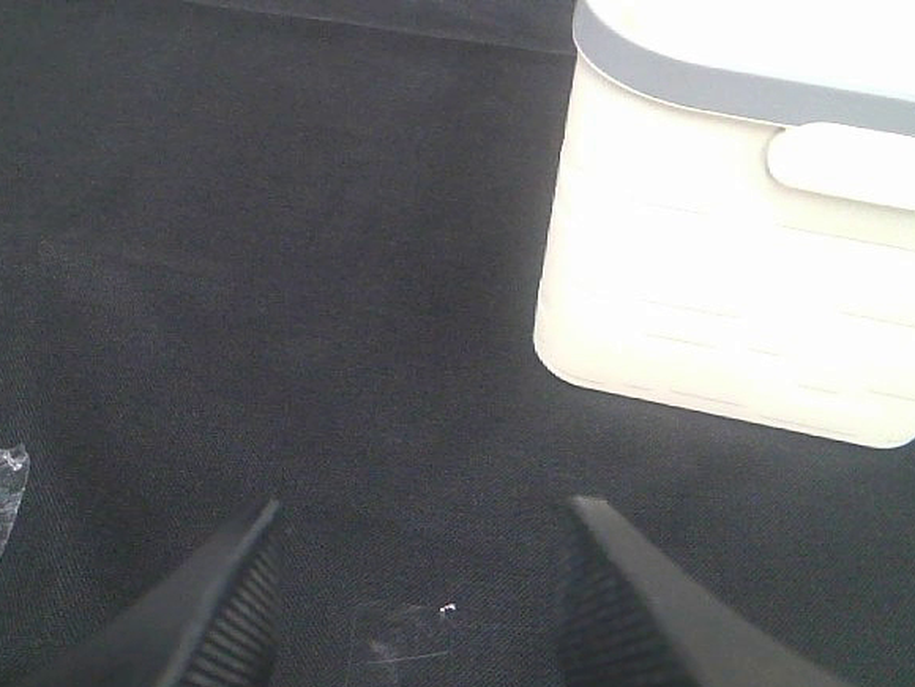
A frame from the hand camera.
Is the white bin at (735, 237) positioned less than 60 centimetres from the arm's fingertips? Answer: yes
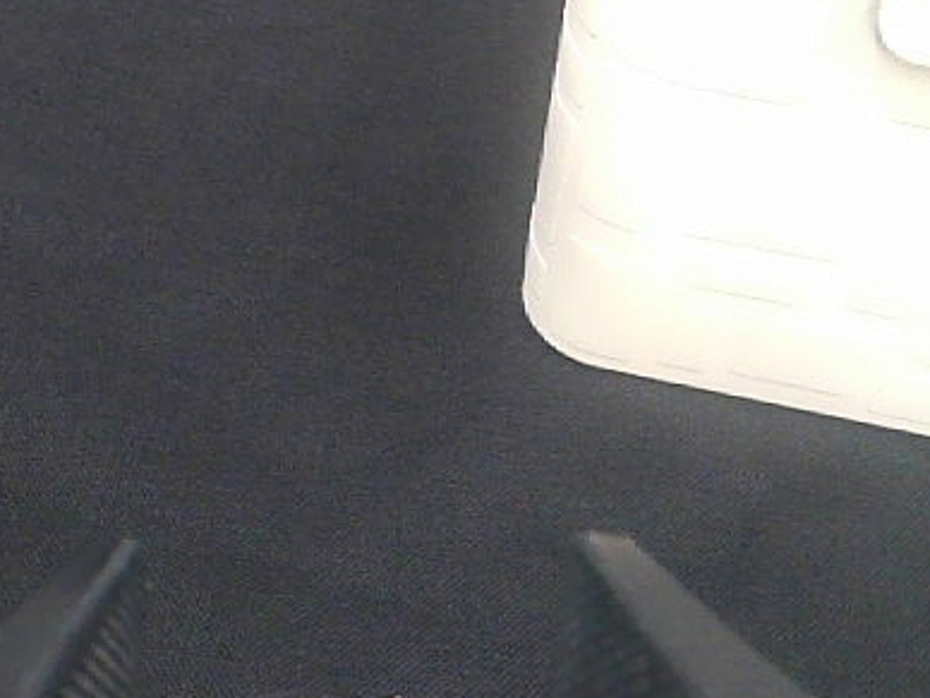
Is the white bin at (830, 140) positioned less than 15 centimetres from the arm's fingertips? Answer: no
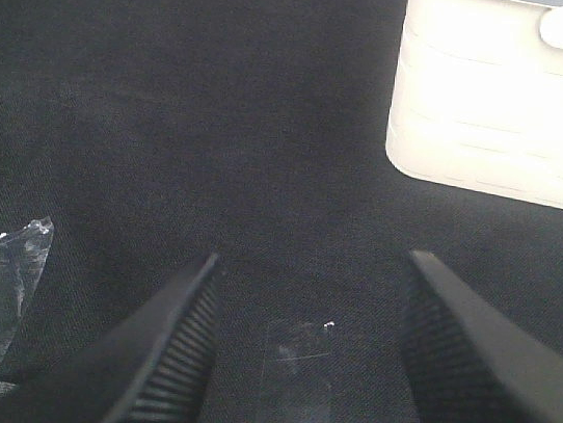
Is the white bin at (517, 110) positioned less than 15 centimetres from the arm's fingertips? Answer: no
